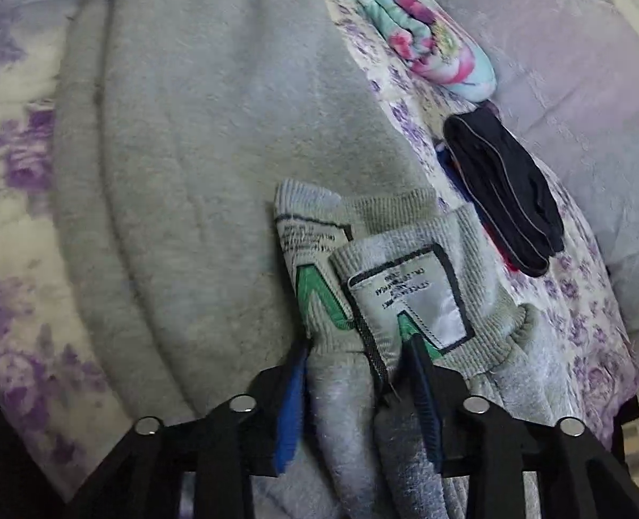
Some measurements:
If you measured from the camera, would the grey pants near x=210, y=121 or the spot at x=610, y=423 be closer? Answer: the grey pants near x=210, y=121
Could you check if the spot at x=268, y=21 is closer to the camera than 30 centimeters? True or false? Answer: true
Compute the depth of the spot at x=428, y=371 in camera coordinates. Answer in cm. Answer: 9.0 centimeters
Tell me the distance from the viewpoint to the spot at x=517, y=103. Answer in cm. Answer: 71.0 centimeters
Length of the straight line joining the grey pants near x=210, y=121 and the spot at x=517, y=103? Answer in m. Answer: 0.905 meters
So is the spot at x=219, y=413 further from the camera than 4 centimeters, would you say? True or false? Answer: true
